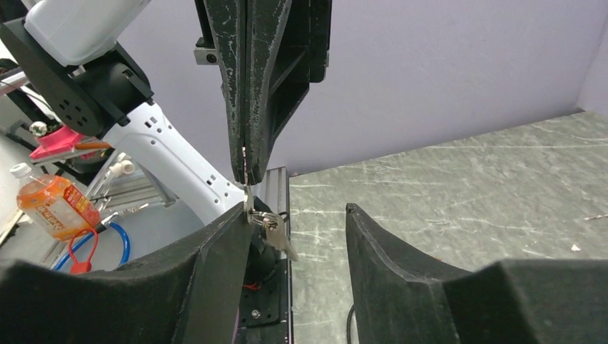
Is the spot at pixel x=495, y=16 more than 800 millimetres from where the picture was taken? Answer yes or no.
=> No.
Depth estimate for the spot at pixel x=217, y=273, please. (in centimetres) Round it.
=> About 10 centimetres.
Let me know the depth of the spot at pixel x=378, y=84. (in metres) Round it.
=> About 0.66 metres.
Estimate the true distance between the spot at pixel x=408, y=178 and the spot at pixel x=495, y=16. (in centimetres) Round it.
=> About 36 centimetres.
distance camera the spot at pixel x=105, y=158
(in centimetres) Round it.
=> About 116 centimetres.
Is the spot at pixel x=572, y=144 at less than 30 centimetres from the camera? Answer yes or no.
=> No.
